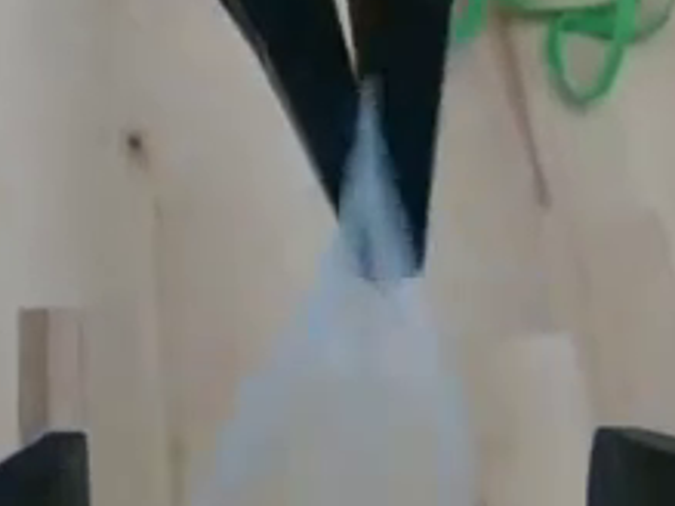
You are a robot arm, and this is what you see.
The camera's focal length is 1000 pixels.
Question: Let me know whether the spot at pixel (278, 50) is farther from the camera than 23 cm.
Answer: No

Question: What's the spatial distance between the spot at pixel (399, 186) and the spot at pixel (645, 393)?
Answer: 21.0 cm

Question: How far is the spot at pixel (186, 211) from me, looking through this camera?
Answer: 32.7 cm

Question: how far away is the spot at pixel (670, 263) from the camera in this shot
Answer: 35.3 cm

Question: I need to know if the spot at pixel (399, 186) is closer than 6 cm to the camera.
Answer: No

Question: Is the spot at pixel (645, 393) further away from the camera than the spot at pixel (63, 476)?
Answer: Yes

